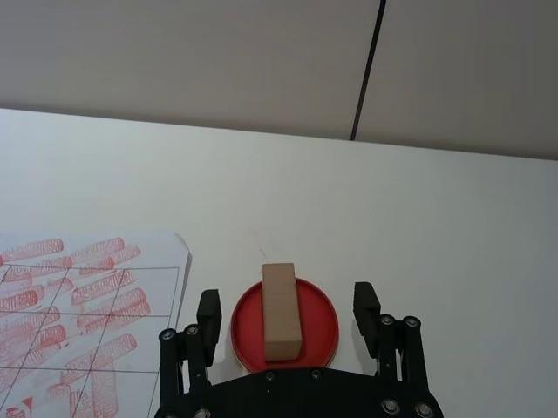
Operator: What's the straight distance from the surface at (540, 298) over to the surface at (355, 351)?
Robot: 6.0 inches
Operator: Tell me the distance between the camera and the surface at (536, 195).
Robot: 12.6 inches
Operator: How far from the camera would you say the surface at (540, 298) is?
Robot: 10.0 inches
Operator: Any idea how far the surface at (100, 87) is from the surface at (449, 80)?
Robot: 13.4 inches
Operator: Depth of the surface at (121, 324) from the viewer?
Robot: 8.9 inches
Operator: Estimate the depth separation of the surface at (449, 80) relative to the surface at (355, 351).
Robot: 3.5 inches
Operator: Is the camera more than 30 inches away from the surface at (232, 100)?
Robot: no
